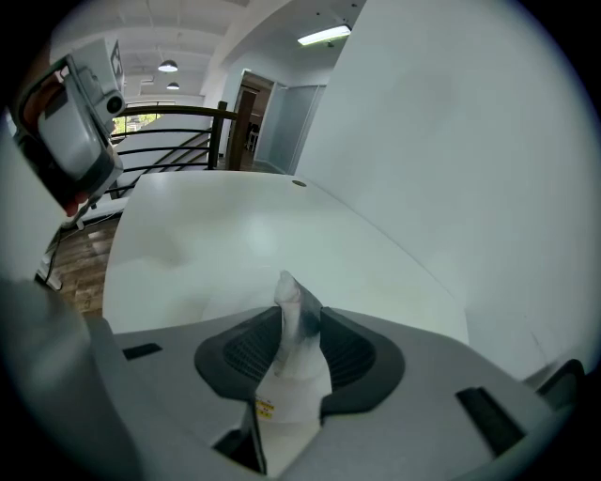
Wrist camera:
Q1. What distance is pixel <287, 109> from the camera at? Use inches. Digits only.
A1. 127.3

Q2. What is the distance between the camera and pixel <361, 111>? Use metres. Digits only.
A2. 0.383

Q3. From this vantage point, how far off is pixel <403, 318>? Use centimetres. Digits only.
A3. 18.5

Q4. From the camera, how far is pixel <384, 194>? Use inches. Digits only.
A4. 16.1

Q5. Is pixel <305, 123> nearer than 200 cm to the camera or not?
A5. No

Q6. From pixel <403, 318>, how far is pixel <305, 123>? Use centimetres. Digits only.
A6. 407.1

